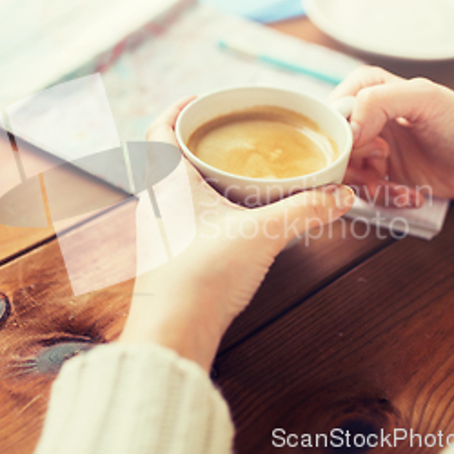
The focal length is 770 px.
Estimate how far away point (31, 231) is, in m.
0.416
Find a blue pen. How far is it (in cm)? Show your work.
Position in the image: (278, 62)
Endpoints: (218, 42), (340, 80)
Apparent size = sqrt((340 - 218)^2 + (80 - 42)^2) = 128 px
Actual size: about 8.9 cm
Depth = focal length * actual size / apparent size = 770 * 8.9 / 128 = 53.5 cm
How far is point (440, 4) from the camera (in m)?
0.589
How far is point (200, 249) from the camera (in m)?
0.349
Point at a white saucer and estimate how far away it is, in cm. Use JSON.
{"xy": [405, 9], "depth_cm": 58.2}
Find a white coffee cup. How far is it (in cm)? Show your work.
Position in the image: (271, 98)
Endpoints: (175, 133), (349, 148)
Apparent size = sqrt((349 - 175)^2 + (148 - 133)^2) = 175 px
Actual size: about 9.0 cm
Depth = focal length * actual size / apparent size = 770 * 9.0 / 175 = 39.6 cm
